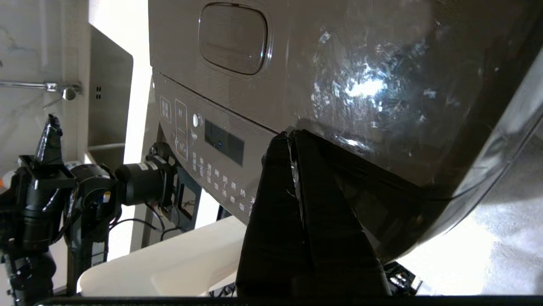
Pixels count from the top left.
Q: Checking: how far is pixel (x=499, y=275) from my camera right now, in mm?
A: approx. 250 millimeters
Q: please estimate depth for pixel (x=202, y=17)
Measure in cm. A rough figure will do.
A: approx. 19 centimeters
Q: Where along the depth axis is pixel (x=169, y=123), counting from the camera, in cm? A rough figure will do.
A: approx. 26 centimeters
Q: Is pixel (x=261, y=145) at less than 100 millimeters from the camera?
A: no
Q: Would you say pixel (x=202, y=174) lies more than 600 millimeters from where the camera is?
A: no
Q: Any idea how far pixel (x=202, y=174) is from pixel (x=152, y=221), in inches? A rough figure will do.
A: approx. 18 inches
